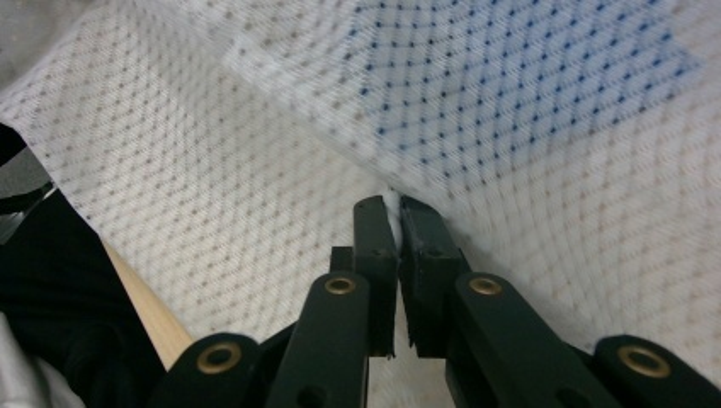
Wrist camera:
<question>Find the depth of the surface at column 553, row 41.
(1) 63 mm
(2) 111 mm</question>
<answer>(2)</answer>
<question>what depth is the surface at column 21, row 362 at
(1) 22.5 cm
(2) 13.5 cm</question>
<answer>(1)</answer>
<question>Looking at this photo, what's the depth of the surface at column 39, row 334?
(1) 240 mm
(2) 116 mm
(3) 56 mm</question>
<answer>(1)</answer>
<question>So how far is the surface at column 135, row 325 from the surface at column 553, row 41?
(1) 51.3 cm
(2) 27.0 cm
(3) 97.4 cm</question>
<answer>(2)</answer>
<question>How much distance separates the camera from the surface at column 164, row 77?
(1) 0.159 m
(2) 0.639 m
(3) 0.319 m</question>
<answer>(1)</answer>
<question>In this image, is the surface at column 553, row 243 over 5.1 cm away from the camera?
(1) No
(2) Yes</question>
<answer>(2)</answer>
